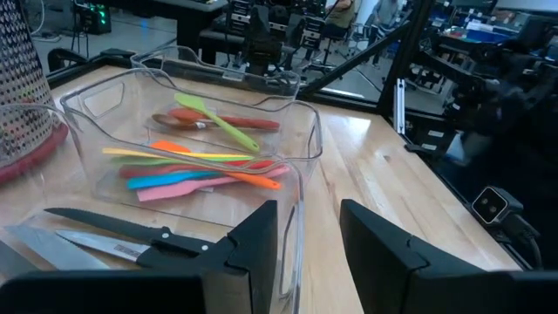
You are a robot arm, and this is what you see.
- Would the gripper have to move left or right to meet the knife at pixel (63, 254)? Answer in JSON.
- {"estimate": "left"}
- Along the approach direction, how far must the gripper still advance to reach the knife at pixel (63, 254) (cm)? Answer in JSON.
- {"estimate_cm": 9.0}
